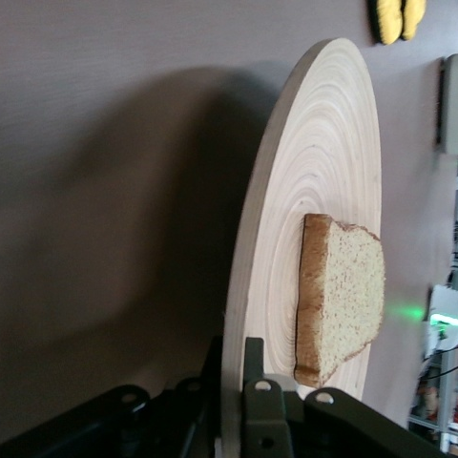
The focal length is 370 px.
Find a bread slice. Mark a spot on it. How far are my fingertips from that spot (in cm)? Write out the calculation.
Where the fingertips would meet: pixel (236, 372), depth ≈ 16.4 cm
Bread slice: pixel (340, 309), depth ≈ 25.8 cm
Ahead = object depth − fingertip depth = 25.8 − 16.4 = 9.4 cm
Right of the fingertips ≈ 6.6 cm
Down from the fingertips ≈ -0.9 cm
Total distance = √(ahead² + right² + down²) = √(9.4² + 6.6² + (-0.9)²) = 11.5 cm
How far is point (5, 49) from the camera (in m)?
0.117
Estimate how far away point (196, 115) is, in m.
0.193
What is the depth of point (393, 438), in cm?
9.3
